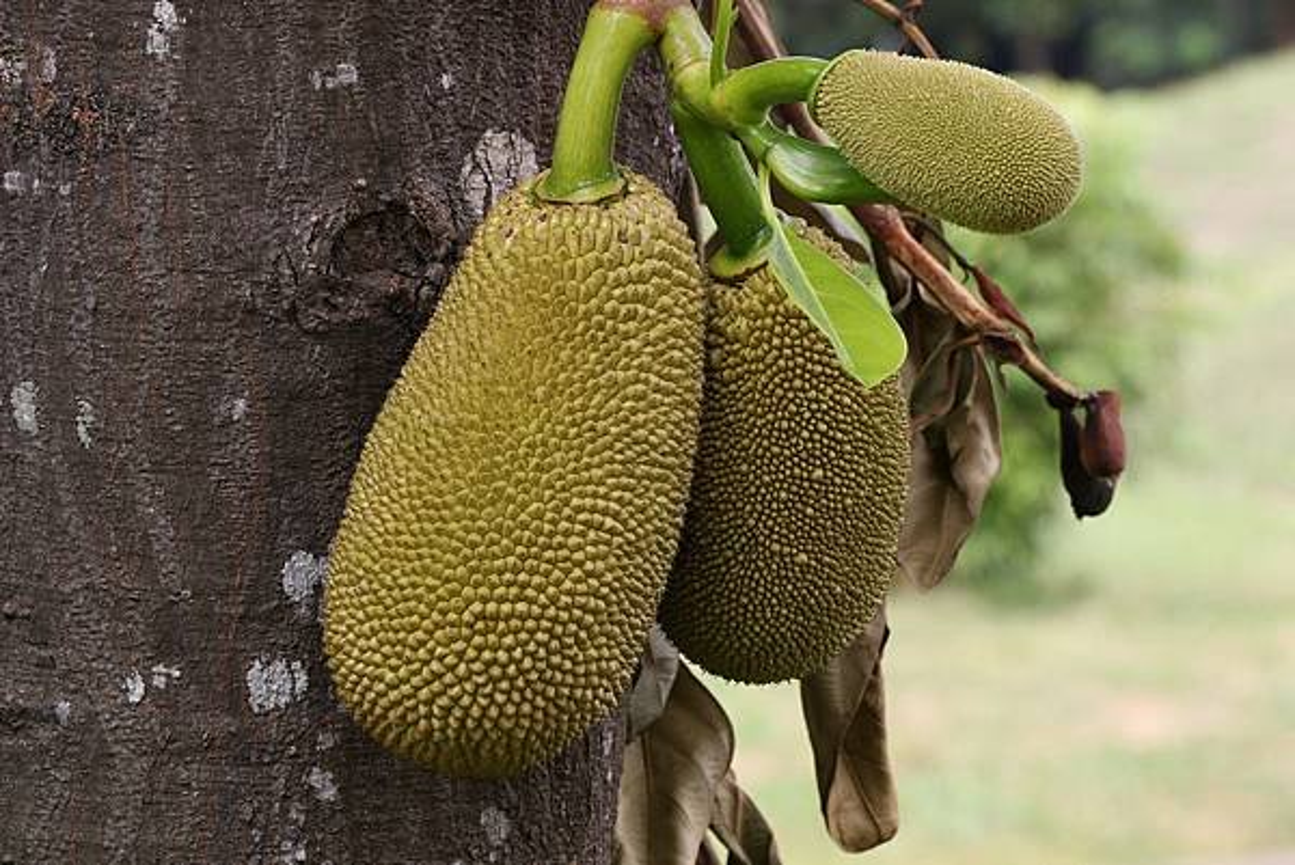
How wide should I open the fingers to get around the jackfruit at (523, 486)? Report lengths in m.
0.15 meters or so.
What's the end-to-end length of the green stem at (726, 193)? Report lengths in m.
Somewhere around 0.09 meters.
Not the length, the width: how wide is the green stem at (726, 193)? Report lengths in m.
Approximately 0.03 meters.
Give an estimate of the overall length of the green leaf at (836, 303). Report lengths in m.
About 0.12 meters.
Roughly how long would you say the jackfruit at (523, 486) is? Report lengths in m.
About 0.30 meters, I think.
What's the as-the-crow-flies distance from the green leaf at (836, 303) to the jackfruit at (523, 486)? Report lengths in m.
Somewhere around 0.19 meters.
